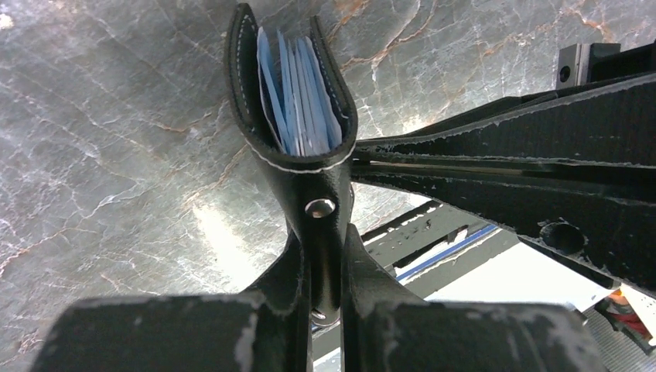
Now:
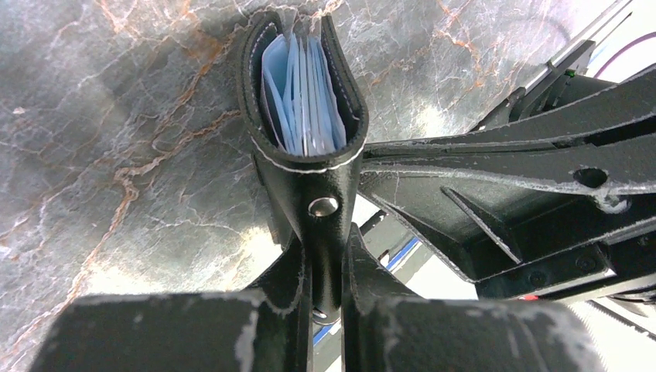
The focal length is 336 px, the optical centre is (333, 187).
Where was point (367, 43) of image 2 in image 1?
[487, 13]
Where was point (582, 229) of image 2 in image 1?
out of view
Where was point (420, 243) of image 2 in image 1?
[502, 229]
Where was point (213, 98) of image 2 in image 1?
[346, 45]
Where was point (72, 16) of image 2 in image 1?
out of view
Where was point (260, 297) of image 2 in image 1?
on the gripper
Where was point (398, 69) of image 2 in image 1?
[514, 43]
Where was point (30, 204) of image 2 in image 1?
[215, 102]
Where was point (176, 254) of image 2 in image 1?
hidden
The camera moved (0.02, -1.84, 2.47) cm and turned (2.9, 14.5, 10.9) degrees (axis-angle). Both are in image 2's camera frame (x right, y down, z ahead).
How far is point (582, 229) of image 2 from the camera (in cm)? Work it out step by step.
Match in image 1: out of view, so can't triangulate
Depth by eye ≈ 12.4 cm
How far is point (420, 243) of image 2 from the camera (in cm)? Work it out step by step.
Match in image 1: (502, 229)
Lens distortion: small
With the camera's turn undone = (502, 229) rotated by (-2.9, -14.5, -10.9) degrees = (412, 219)
Parallax in y = 219 - 243 = -24 px
Pixels from centre = 219 - 187 = 32 px
Depth = (focal length · move down - pixels from centre · move ahead) / parallax = (336 · (-1.84) - 32 · 2.47) / (-24) = (-618.24 - 79.04) / (-24) = -697.28 / (-24) = 29.1 cm
